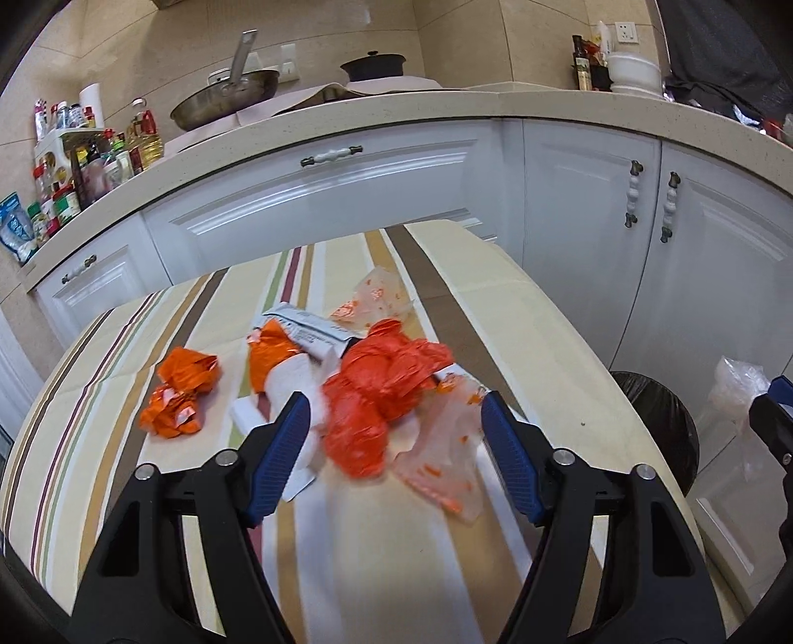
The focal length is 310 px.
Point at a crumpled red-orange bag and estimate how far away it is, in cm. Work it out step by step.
Pixel: (381, 391)
Endpoints: (336, 373), (404, 417)
Span in pixels = √((404 − 336)² + (417 − 373)²) = 81 px
True span ≈ 4.2 cm
Depth = focal length × true span ÷ span in pixels = 310 × 4.2 ÷ 81 = 16.1 cm
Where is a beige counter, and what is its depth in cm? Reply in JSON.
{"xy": [446, 114], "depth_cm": 52.2}
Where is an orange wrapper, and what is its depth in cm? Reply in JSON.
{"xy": [181, 396], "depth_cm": 17.6}
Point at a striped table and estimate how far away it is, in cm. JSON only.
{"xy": [495, 317], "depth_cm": 24.0}
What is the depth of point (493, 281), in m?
0.286
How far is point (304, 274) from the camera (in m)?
0.360
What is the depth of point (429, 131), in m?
0.547
